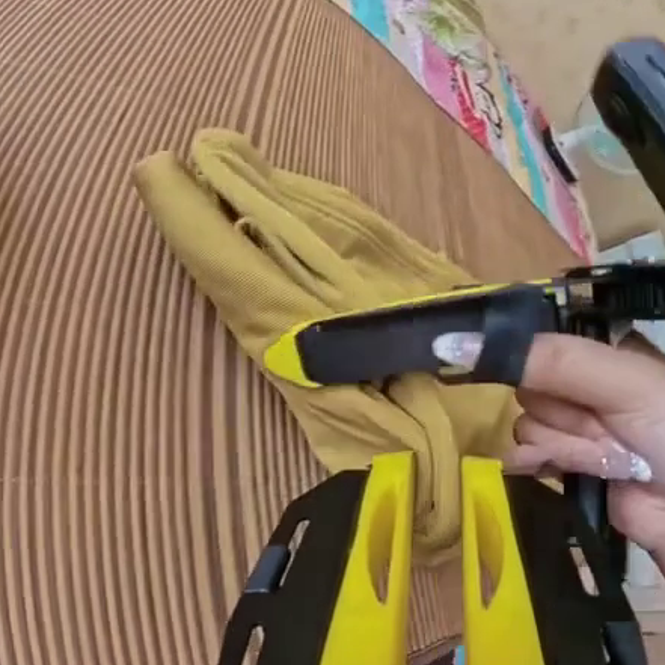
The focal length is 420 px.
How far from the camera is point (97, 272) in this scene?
0.207 m

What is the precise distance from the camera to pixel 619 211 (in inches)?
69.80

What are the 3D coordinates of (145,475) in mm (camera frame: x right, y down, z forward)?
(-89, 59, 183)

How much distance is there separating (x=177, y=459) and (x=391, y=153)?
39.6 centimetres

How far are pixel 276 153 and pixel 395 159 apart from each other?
0.606ft

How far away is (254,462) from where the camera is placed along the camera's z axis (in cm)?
22.0

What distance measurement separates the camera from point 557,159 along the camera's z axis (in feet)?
4.044

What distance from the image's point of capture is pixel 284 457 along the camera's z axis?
0.765 ft

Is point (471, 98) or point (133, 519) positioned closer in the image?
point (133, 519)

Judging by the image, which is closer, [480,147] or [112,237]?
[112,237]

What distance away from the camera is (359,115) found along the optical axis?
0.446m

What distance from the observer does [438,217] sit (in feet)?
1.599

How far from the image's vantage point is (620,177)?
5.170 feet

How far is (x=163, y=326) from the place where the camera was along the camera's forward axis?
8.63 inches

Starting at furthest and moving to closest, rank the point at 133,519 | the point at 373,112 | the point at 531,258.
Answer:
the point at 531,258
the point at 373,112
the point at 133,519

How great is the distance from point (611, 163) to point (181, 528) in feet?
4.989

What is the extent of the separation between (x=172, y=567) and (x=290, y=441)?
96 mm

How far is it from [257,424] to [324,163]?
0.239 m

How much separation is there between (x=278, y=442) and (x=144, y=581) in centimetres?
10.3

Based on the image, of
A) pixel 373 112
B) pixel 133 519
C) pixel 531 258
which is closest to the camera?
pixel 133 519

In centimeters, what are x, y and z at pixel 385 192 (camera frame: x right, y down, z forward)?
(4.6, -14.0, 42.2)

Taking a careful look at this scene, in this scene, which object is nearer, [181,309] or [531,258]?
[181,309]

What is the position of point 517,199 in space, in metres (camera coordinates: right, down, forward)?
(0.343, -0.280, 0.788)
